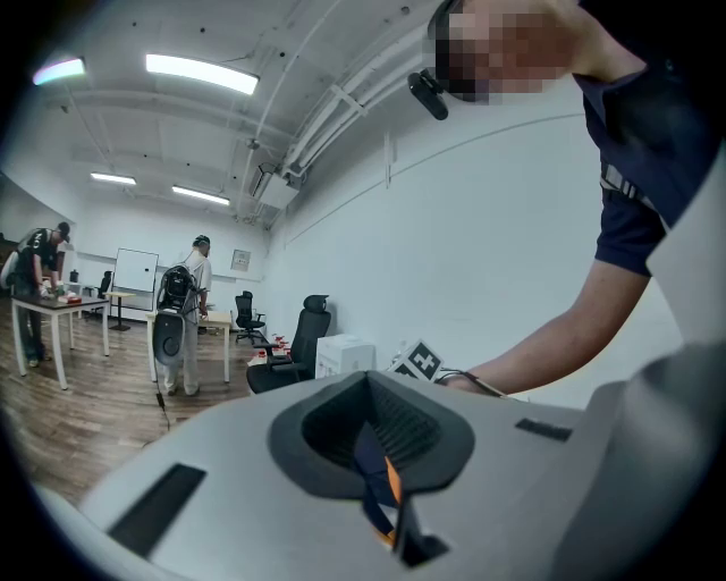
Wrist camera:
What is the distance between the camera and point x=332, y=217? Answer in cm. It's roughly 187.5 cm from the lens.
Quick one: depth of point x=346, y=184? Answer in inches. Approximately 68.9 in.
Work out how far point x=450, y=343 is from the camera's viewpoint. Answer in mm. The camera is 785 mm from point x=450, y=343.
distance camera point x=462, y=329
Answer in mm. I'd estimate 754 mm.
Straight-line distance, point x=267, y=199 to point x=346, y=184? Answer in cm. About 193.9 cm apart.
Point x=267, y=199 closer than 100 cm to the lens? No
